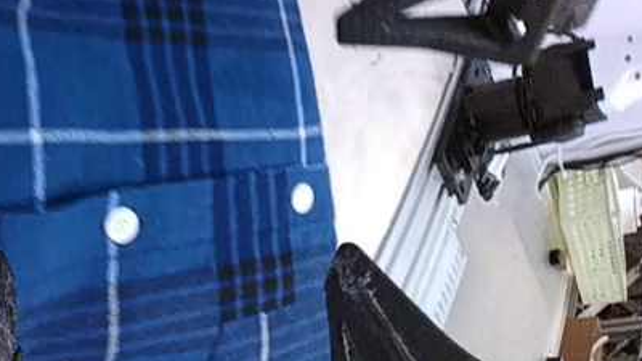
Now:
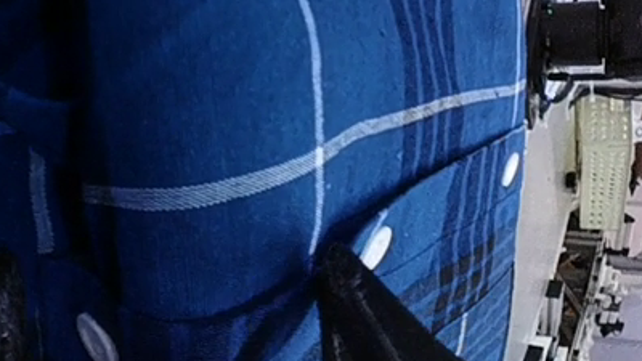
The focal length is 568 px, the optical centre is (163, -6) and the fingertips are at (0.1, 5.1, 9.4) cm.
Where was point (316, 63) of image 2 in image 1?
[33, 83]
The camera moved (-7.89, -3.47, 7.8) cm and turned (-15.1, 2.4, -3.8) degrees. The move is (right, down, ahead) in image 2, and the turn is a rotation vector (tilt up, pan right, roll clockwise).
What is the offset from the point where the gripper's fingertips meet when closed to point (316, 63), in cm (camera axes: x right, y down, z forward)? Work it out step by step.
Match in image 1: (33, 83)
Lens distortion: small
Corrected for the turn = (33, 83) rotated by (15.1, -2.4, 3.8) degrees = (8, -77)
Parallax in x = 8 - 316 = -308 px
Pixels from centre = 8 - 163 = -155 px
Depth = (focal length * move right - pixels from centre * move ahead) / parallax = (568 * (-7.89) - (-155) * 7.8) / (-308) = (-4481.52 - (-1209)) / (-308) = -3272.52 / (-308) = 10.6 cm
Right of the camera = (x - centre x) * depth / focal length = (316 - 163) * 10.6 / 568 = 2.9 cm
Down from the camera = (y - centre y) * depth / focal length = (63 - (-6)) * 10.6 / 568 = 1.3 cm
Offset = (right, down, depth) - fingertips = (2.9, 1.3, 10.6) - (0.1, 5.1, 9.4) = (2.8, -3.8, 1.2) cm
If I closed now, would that point be between the fingertips? no
